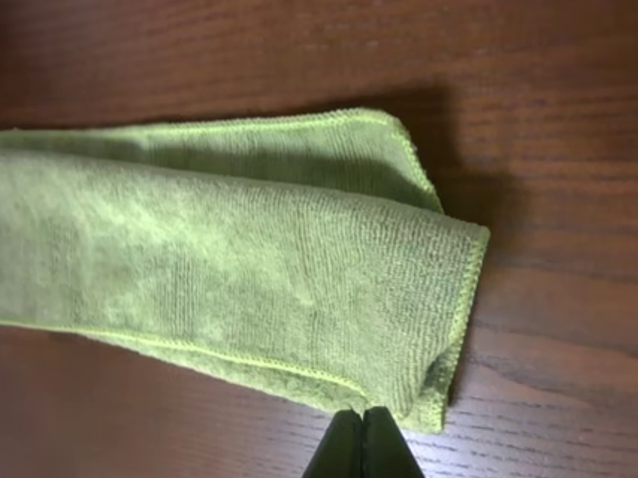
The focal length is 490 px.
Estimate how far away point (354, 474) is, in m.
0.07
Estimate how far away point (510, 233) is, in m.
0.18
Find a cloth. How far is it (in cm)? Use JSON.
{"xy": [242, 247], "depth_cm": 20.6}
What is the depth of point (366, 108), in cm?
19.4
